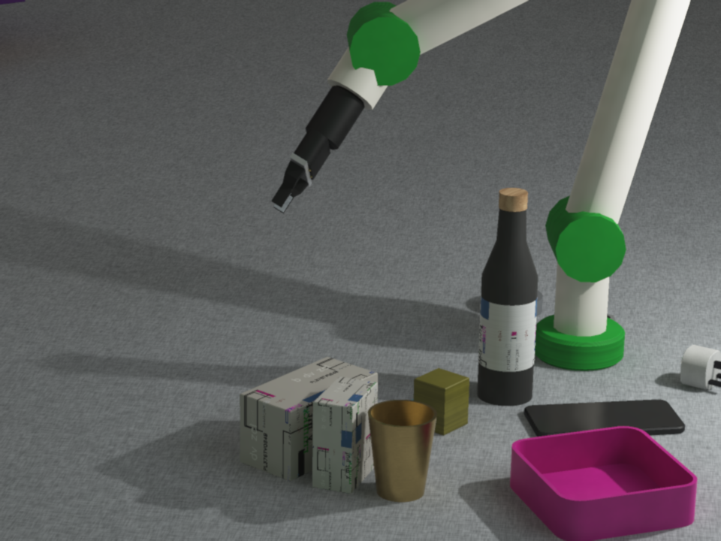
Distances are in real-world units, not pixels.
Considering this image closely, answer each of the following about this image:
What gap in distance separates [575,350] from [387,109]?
3.851 feet

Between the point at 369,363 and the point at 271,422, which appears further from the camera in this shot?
the point at 369,363

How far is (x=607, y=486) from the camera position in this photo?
6.244 feet

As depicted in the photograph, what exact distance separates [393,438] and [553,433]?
0.783 feet

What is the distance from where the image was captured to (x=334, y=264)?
252.3cm

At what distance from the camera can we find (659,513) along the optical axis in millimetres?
1815

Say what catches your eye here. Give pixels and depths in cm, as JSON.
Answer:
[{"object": "cup", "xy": [401, 447], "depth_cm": 184.3}, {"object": "bottle", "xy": [508, 309], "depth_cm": 205.8}]

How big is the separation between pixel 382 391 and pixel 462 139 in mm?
1047

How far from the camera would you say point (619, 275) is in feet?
8.21

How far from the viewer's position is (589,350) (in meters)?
2.18

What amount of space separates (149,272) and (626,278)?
609 millimetres

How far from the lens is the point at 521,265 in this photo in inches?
80.75

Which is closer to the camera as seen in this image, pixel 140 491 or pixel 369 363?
pixel 140 491

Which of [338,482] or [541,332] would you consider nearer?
[338,482]

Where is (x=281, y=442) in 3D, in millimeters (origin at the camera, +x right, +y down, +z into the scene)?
(-77, 168, 1903)

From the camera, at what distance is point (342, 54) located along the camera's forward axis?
3.66m

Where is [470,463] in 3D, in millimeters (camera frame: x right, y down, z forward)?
(110, 194, 1954)

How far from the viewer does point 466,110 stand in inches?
129.12
